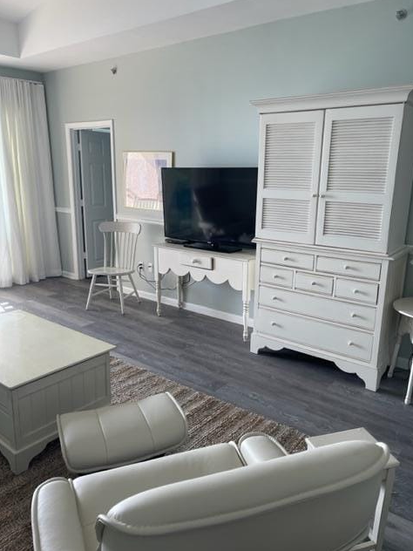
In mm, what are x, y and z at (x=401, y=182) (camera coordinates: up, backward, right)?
(627, -2863, 1315)

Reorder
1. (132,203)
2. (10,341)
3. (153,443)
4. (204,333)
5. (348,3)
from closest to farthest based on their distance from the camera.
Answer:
1. (153,443)
2. (10,341)
3. (348,3)
4. (204,333)
5. (132,203)

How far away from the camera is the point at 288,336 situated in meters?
3.38

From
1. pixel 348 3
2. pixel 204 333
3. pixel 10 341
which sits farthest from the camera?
pixel 204 333

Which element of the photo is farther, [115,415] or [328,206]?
[328,206]

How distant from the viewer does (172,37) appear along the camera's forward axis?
13.3 ft

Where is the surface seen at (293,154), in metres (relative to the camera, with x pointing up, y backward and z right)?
(0.88, -3.08, 0.63)

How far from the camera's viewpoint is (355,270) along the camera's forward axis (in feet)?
9.73

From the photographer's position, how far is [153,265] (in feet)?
16.6

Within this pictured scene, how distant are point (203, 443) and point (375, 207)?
72.8 inches

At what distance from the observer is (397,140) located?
2.67 m

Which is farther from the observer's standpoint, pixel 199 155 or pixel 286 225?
pixel 199 155

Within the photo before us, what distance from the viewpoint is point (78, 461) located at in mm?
1852

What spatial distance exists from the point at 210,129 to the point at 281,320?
2012 millimetres

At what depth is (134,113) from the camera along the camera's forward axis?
4.74 metres

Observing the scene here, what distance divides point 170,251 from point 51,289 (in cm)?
211

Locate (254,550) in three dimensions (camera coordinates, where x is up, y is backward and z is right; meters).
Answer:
(-0.61, -0.95, 0.11)

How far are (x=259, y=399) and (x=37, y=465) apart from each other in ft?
4.70

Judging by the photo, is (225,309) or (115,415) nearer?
(115,415)

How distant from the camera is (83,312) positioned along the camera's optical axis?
4.62 meters

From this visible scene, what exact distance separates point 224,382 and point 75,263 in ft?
11.8

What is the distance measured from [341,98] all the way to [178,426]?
2.26m

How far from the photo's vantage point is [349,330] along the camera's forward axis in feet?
10.1
